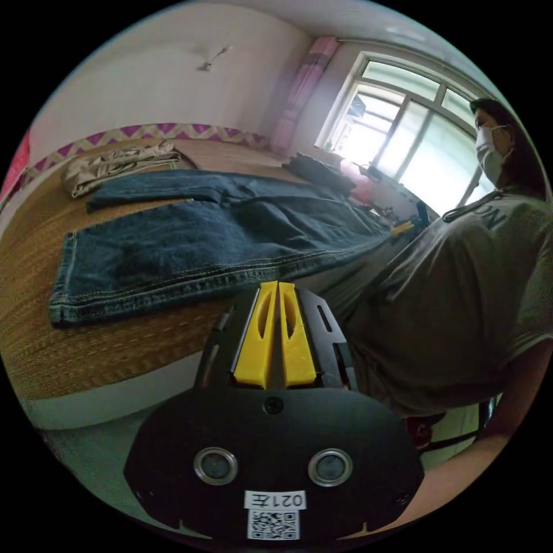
In three-dimensional space, how far apart are pixel x=310, y=201 and pixel x=354, y=175?
a: 85.8 inches
b: 39.8 inches
b
Where along the depth axis is pixel x=242, y=212, counting from the camera?
a: 26.0 inches
b: 16.9 inches
c: 11.0 inches
d: 7.1 inches
c
What's the z-distance of pixel x=310, y=201 from the camera?
a: 17.2 inches
b: 59.8 inches
c: 32.1 inches
a
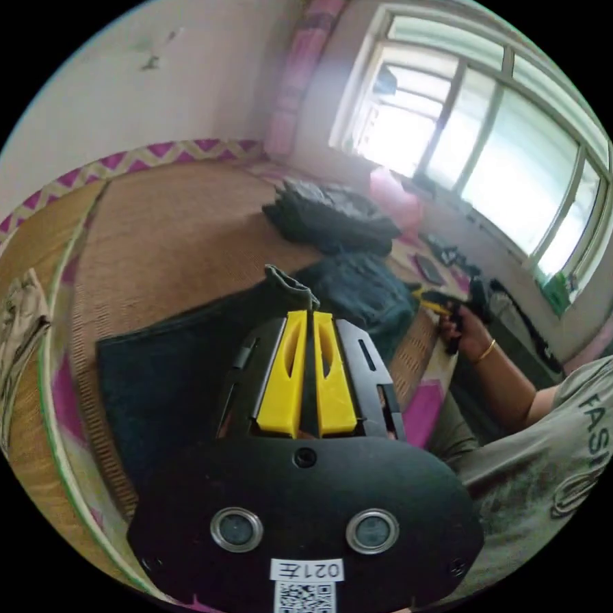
In three-dimensional space, how far apart are pixel x=197, y=276 and pixel x=328, y=325?
a: 33.5 inches
b: 13.7 inches
c: 21.4 inches
d: 8.8 inches
b
Where along the depth axis is pixel x=418, y=376, counting from the camera?
a: 3.7 inches
b: 2.0 inches
c: 7.0 inches
d: 13.0 inches
d
What's the z-distance of pixel x=185, y=345 from the camera?
a: 10.5 inches
b: 4.9 inches
a
